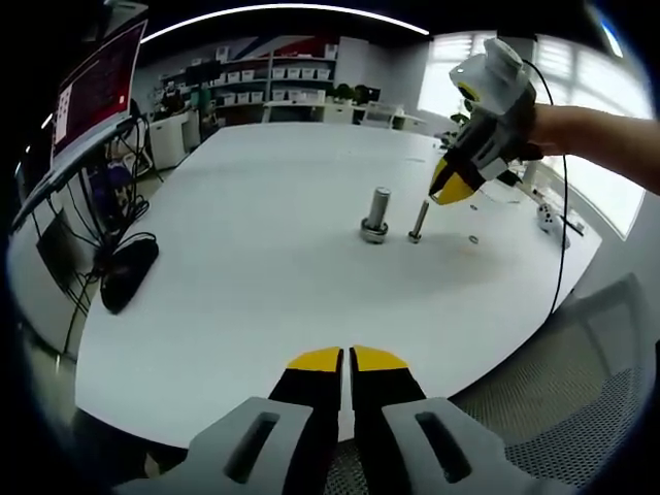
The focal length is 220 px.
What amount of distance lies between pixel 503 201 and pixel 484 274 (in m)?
0.425

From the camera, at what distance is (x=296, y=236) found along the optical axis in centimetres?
27.1

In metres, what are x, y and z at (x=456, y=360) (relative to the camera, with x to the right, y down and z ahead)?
(0.106, 0.101, 0.165)

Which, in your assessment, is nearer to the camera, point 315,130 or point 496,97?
point 496,97

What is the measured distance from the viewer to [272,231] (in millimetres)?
273

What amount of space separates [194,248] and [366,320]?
225 millimetres

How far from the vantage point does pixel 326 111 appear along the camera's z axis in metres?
2.641

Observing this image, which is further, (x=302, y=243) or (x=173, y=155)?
(x=173, y=155)

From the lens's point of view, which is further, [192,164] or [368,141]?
[368,141]

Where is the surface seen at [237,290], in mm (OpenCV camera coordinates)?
(-104, 39, 199)

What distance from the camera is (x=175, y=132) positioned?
2.334 metres

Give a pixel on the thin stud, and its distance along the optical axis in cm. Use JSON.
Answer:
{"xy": [421, 219], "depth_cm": 26.8}

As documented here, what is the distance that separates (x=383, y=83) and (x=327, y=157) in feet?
19.179

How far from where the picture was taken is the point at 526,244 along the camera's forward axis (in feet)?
1.125

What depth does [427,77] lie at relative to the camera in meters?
3.470

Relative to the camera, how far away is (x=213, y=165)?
446mm

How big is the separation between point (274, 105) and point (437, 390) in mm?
3349

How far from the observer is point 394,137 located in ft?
2.885
